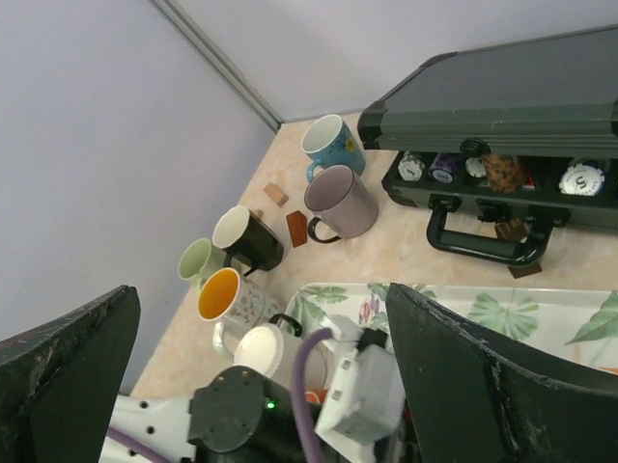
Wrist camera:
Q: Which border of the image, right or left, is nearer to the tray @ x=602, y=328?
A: Right.
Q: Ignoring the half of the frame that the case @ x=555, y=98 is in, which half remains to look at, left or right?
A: Left.
